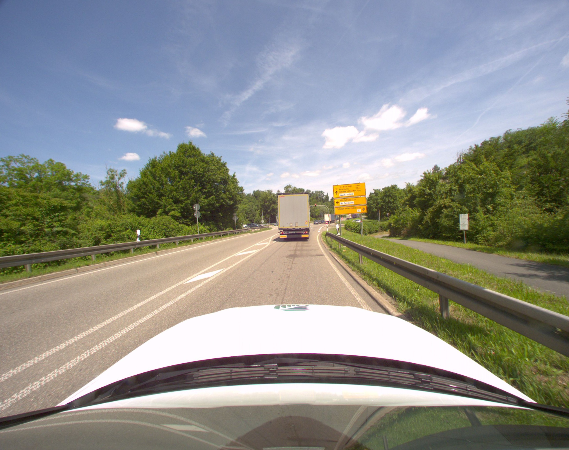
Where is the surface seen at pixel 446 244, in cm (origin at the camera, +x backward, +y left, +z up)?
(-1312, -976, -129)

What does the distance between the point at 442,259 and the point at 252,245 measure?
36.0 feet

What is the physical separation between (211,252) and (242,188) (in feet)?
68.8

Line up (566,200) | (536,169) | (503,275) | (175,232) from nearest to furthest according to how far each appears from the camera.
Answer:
(503,275) → (566,200) → (175,232) → (536,169)

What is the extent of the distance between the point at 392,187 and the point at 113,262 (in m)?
80.9

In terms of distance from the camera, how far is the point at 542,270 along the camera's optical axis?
562 cm

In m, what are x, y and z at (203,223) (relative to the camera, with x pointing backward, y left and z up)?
(-23.07, 9.20, 0.00)

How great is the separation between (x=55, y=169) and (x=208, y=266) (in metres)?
28.4

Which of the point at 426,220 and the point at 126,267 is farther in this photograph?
the point at 426,220

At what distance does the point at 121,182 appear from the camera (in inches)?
1427

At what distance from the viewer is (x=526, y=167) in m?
32.0

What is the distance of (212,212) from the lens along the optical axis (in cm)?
2715

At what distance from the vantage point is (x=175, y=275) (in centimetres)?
643

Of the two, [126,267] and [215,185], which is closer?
[126,267]

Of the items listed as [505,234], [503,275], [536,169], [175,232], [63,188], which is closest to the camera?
[503,275]

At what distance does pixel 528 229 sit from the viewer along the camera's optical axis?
347 inches

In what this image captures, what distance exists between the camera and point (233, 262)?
8.58 meters

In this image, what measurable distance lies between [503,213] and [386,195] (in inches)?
2773

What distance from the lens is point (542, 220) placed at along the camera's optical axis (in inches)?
381

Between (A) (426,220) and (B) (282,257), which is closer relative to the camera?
(B) (282,257)

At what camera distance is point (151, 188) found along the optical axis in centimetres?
2091

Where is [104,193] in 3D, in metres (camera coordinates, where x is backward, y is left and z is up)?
(-36.44, 31.57, 5.16)

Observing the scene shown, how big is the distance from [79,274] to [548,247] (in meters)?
17.2
